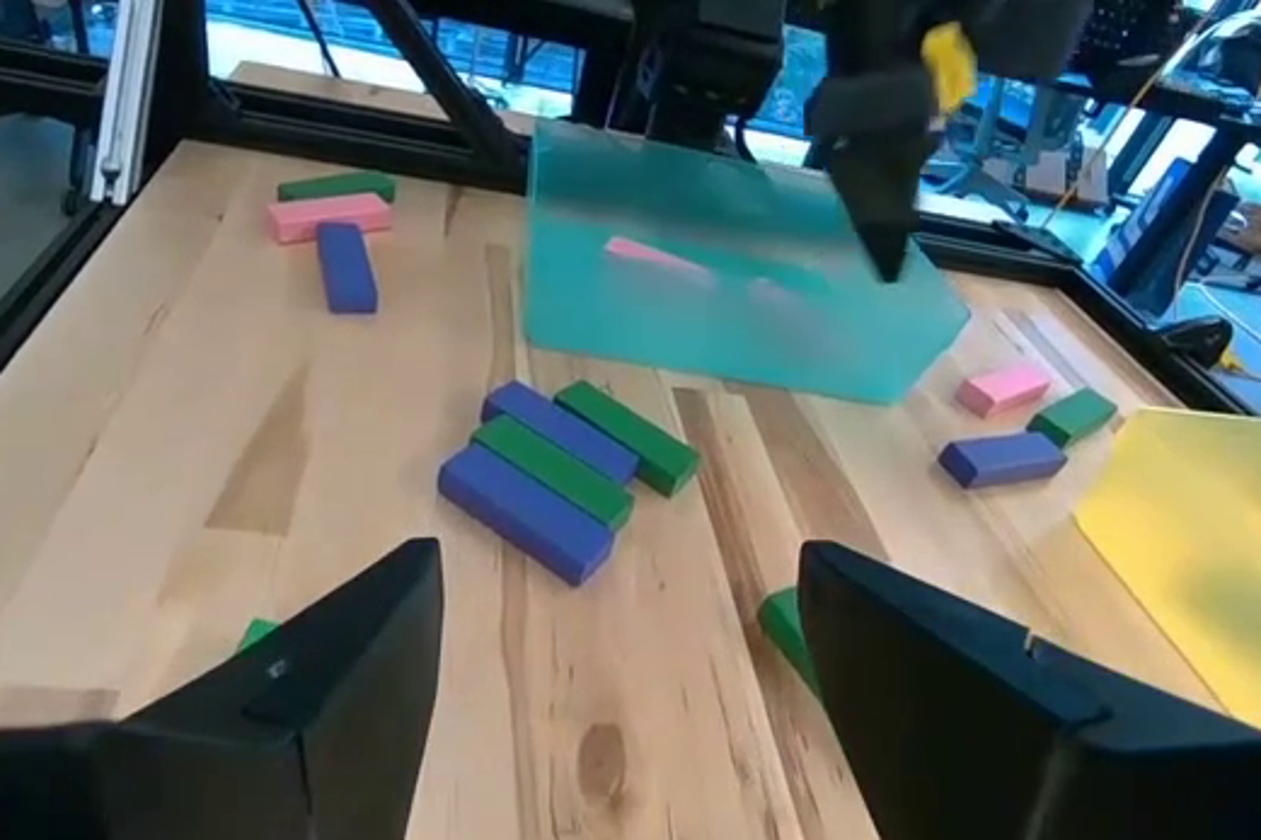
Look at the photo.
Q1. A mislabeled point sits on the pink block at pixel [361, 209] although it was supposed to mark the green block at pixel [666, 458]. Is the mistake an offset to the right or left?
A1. left

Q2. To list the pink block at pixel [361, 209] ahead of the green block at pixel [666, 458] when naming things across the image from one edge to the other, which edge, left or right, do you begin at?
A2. left

